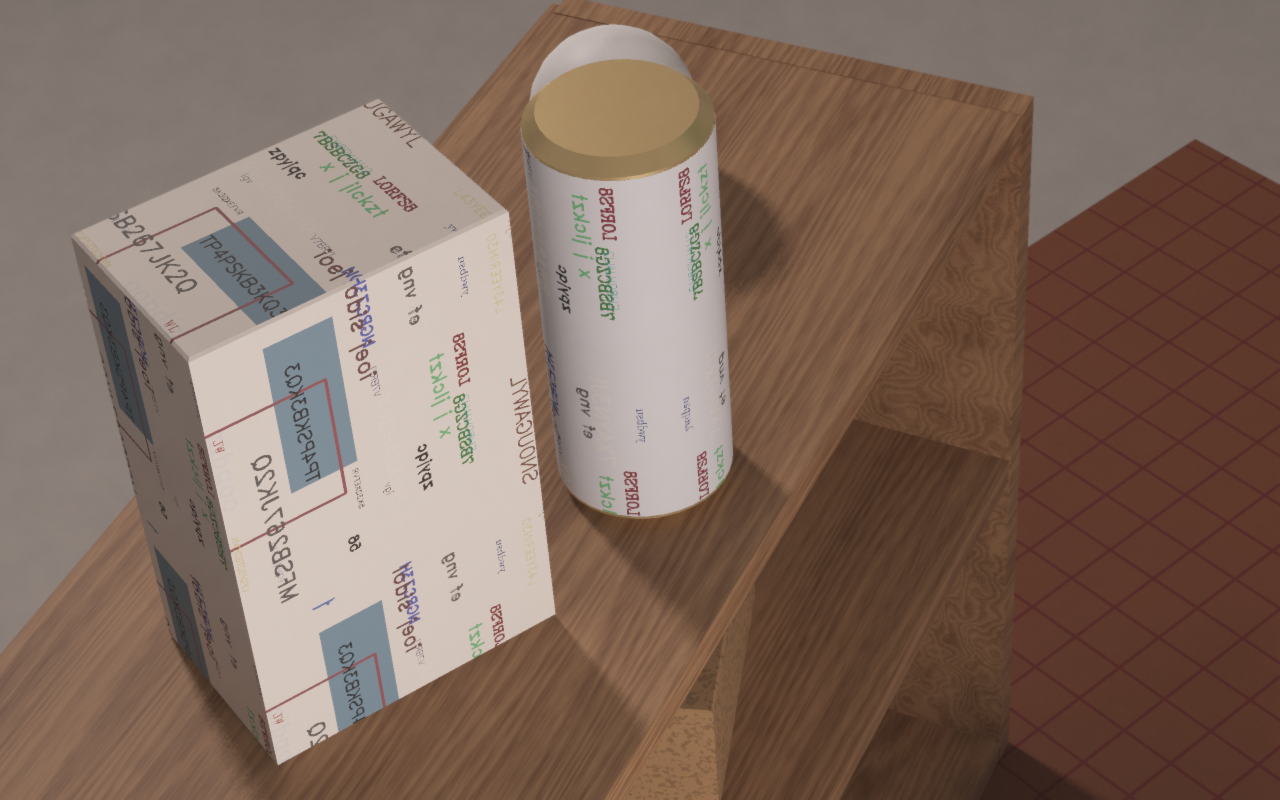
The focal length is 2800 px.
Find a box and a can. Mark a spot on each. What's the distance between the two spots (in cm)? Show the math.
Box: at (325, 421), depth: about 70.9 cm
Can: at (631, 285), depth: about 76.8 cm
Offset in the image plane: about 8.5 cm
Depth offset = 76.8 - 70.9 = 5.9 cm
Distance = sqrt(offset in the image plane^2 + depth offset^2) = sqrt(8.5^2 + 5.9^2) = 10.3 cm
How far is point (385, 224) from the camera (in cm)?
70.6
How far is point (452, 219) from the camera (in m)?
0.705
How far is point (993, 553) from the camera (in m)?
1.116
